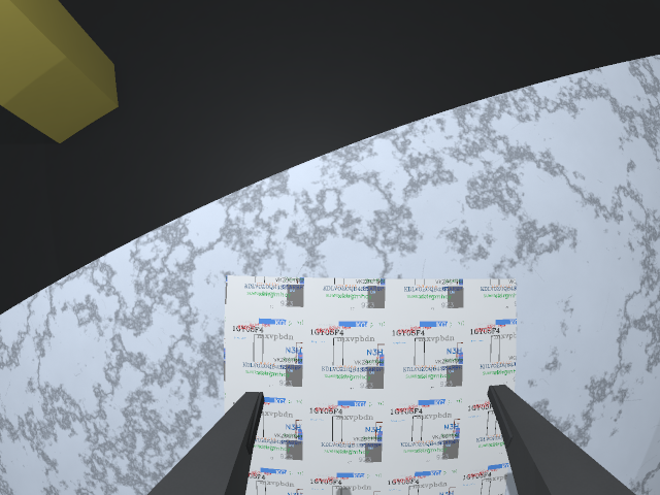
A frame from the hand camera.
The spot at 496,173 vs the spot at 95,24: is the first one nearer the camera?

Yes.

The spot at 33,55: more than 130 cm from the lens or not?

No.

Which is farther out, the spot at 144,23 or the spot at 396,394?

The spot at 144,23.

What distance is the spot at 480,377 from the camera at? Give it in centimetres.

24.0 cm.

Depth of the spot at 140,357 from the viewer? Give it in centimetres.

25.7 cm.

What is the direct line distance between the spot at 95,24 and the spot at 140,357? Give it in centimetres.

172.9 cm.

